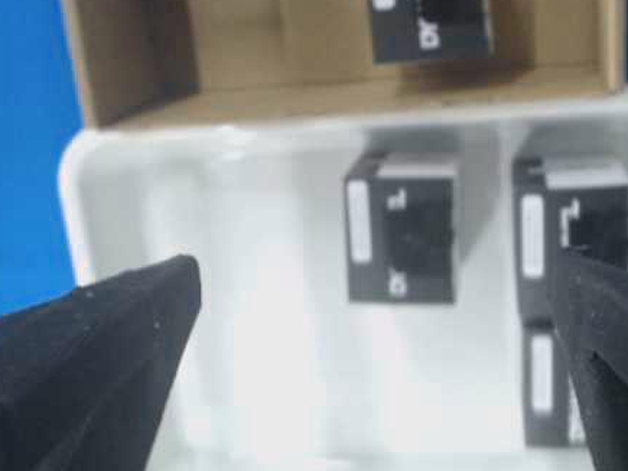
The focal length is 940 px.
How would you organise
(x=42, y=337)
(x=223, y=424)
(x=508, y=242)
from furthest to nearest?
(x=223, y=424)
(x=508, y=242)
(x=42, y=337)

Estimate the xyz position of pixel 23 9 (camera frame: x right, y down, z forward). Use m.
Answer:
(-0.139, -0.108, 0.458)

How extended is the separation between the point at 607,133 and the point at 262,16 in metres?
0.166

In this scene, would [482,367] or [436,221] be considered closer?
[436,221]

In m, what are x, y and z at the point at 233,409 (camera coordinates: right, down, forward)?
(-0.043, 0.093, 0.504)

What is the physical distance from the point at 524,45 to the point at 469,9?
0.202 ft

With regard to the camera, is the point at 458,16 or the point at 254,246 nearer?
the point at 458,16

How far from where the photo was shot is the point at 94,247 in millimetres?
455

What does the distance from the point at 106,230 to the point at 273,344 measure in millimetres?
103

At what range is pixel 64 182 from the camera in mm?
440

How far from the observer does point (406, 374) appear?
0.477 m

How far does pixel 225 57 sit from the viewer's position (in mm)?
444

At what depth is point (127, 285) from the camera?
13.1cm

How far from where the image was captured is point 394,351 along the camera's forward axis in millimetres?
474

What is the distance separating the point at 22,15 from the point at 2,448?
406 mm

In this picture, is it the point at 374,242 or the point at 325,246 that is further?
the point at 325,246

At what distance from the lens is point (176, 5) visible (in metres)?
0.441

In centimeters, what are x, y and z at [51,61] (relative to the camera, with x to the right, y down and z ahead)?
(-12.8, -8.5, 46.3)

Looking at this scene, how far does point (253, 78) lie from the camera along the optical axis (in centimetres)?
44.5

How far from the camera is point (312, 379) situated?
1.603ft

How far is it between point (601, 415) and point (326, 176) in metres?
0.332

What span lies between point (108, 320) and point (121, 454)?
0.021 metres

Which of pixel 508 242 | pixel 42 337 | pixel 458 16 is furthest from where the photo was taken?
pixel 508 242
